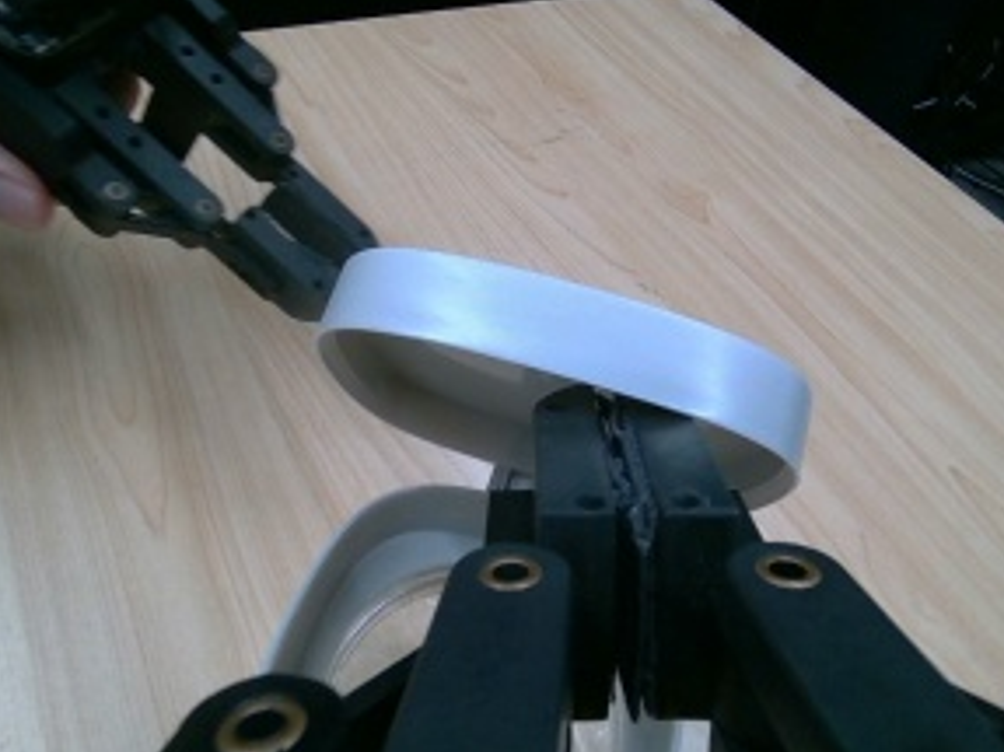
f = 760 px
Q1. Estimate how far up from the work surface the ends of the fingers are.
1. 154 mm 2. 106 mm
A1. 1

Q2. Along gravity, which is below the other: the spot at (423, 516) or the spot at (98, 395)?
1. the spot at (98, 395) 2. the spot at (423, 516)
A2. 1

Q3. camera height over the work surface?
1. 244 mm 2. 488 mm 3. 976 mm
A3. 1

